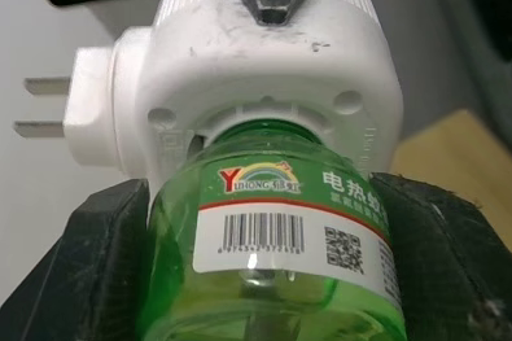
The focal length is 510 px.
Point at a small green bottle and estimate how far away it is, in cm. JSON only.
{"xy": [274, 293], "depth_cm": 6.9}
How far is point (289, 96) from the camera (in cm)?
9.5
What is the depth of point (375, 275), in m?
0.074
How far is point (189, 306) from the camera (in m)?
0.073
